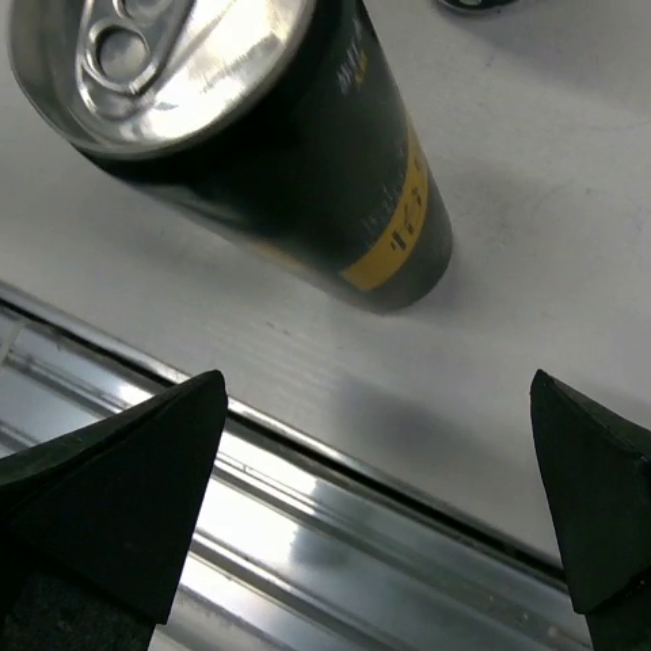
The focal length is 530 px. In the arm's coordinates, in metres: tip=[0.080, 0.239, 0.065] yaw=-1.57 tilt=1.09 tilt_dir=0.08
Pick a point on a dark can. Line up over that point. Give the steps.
Dark can: at (255, 114)
Going straight down, the gripper lands at: (406, 402)
Offset right in the picture ≈ -0.002 m
Offset up in the picture ≈ 0.034 m
Picture right, in the arm's axes = (cos(yaw), sin(yaw)) = (cos(-1.57), sin(-1.57)) = (0.001, -1.000)
Picture up, in the arm's axes = (-sin(yaw), cos(yaw)) = (1.000, 0.001)
Move = offset right · picture right + offset up · picture up = -0.002 · (0.001, -1.000) + 0.034 · (1.000, 0.001) = (0.034, 0.002) m
Goal = tip + move = (0.080, 0.239) + (0.034, 0.002) = (0.114, 0.241) m
Distance to move = √(0.034² + 0.002²) = 0.034 m
Lined up to begin with (within 0.02 m)? 0.034 ≥ 0.02, so no
